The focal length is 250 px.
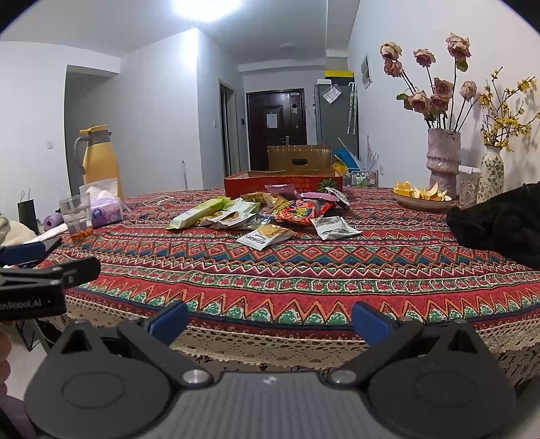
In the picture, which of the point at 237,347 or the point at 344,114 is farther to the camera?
the point at 344,114

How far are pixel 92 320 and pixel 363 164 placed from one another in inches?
113.86

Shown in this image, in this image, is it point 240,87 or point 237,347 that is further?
point 240,87

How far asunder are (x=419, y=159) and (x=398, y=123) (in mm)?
439

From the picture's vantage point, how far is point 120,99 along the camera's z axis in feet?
8.829

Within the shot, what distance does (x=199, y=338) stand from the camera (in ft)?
0.709

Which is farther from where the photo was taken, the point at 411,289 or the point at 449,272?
the point at 449,272

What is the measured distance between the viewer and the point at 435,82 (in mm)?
495

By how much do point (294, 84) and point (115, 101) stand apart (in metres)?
3.261

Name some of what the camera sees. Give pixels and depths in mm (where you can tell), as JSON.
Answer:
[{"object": "black cloth", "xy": [500, 223]}, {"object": "desk", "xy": [304, 270], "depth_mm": 294}]

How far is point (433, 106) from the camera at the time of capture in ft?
1.787

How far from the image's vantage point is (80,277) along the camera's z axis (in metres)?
0.136

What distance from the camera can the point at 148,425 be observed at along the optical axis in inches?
1.40

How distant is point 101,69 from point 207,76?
1580mm

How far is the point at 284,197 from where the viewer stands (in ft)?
1.780

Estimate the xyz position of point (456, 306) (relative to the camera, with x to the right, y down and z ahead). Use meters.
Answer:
(0.188, 0.063, 0.198)

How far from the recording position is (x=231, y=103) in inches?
153.46

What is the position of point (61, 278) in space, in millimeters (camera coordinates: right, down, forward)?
(-132, 22, 116)
